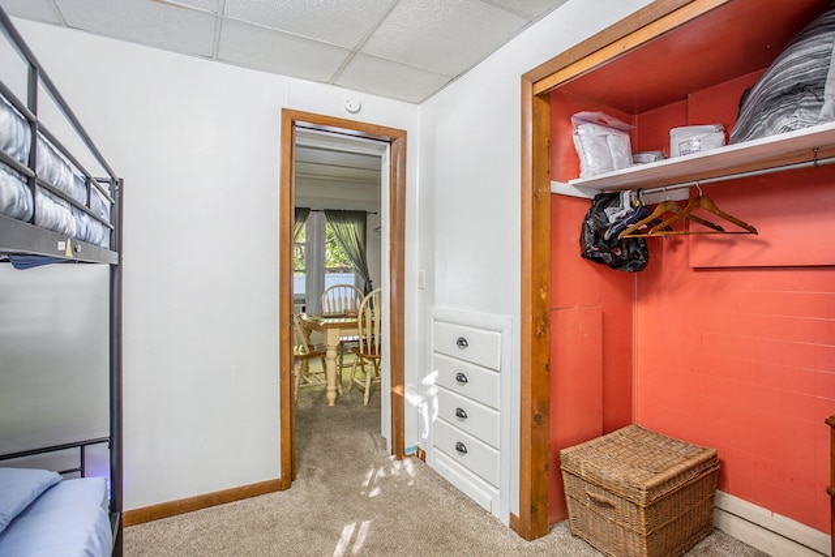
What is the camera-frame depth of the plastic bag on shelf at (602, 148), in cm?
203.1
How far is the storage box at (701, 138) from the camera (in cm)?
179.9
